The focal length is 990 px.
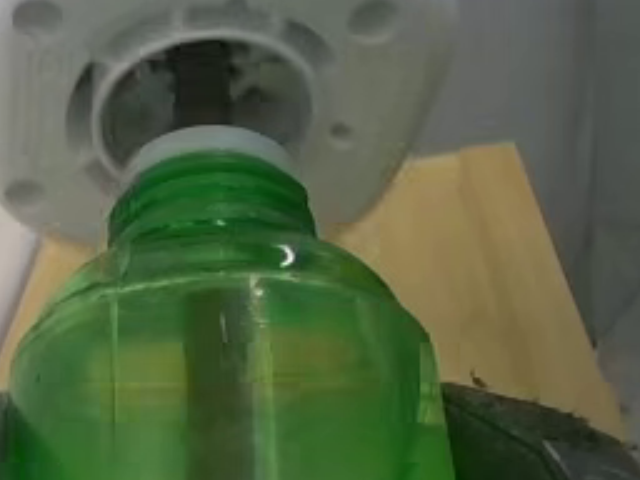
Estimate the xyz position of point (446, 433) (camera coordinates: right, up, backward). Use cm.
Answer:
(1.1, -1.8, -9.3)

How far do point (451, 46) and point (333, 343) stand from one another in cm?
4.3

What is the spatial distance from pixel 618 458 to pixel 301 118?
0.183 feet

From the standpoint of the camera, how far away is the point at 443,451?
9.2 centimetres

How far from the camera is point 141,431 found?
3.26 inches

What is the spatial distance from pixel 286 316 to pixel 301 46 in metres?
0.035

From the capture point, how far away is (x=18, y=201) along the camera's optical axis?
0.117 m

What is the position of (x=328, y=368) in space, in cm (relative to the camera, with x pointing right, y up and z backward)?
(0.1, -1.1, -8.7)

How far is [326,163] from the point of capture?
124 mm

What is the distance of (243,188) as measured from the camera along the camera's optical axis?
0.097 meters

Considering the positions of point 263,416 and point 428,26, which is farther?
point 428,26

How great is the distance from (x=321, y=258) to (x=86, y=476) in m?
0.030

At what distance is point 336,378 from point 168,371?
0.015 metres

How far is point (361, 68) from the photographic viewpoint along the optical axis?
0.114 meters

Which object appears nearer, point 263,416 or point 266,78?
point 263,416

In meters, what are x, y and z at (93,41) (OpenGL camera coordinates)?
(-0.024, 0.021, -0.103)

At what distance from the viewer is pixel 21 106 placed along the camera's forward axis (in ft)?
0.347

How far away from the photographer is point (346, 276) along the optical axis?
94 mm

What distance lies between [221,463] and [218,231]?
0.024 metres

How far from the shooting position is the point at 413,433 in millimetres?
89
